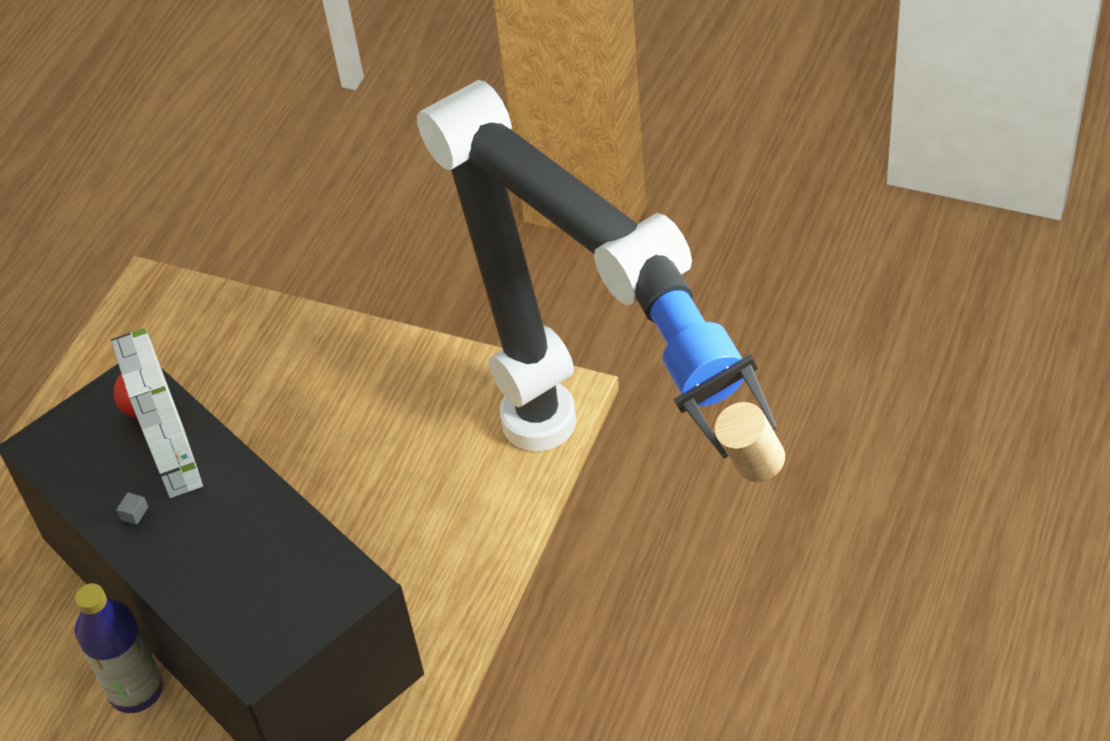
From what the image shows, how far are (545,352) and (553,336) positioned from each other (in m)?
0.024

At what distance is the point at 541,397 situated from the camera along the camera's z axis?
7.392 feet

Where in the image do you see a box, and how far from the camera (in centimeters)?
(156, 412), 197.1 centimeters

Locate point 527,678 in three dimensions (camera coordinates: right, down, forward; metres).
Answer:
(-0.042, 0.474, 2.899)

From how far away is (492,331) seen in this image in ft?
11.030

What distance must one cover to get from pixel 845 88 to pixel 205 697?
2.102 metres

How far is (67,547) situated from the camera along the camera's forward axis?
2180mm

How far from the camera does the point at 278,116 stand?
3.777 metres

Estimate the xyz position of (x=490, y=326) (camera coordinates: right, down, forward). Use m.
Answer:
(-0.116, -0.078, 3.369)

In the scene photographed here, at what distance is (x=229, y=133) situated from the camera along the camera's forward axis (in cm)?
375.7

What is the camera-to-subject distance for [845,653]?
113.38 inches

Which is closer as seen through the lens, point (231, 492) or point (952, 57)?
point (231, 492)

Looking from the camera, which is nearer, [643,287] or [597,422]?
[643,287]

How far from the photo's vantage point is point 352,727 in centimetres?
206.4

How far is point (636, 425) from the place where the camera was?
3.197 meters

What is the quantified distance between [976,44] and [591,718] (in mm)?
1310

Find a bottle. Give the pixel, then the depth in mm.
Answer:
[116, 651], 2019 mm

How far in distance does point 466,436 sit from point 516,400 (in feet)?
0.398

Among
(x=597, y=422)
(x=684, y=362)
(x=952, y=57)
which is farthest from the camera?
(x=952, y=57)
